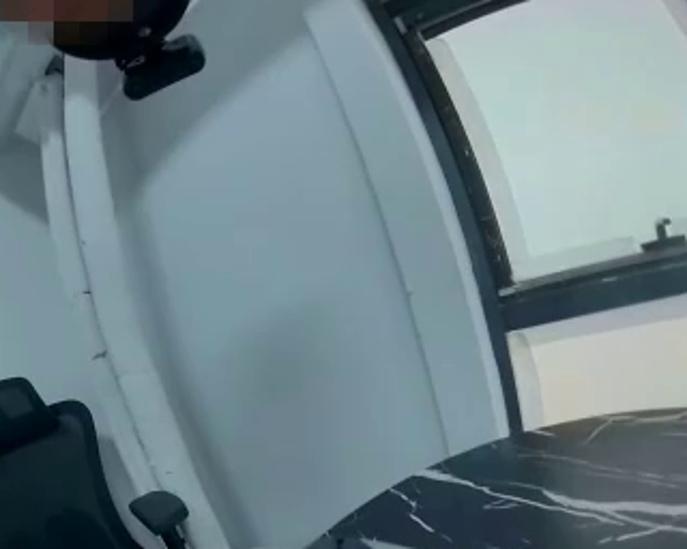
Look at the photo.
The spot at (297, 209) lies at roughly 25.4 in from the camera.
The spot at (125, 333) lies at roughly 24.0 in from the camera.
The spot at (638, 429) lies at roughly 13.0 in from the camera.
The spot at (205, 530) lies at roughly 21.4 in from the camera.
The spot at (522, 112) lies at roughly 30.3 in from the camera.
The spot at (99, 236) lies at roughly 25.0 in from the camera.
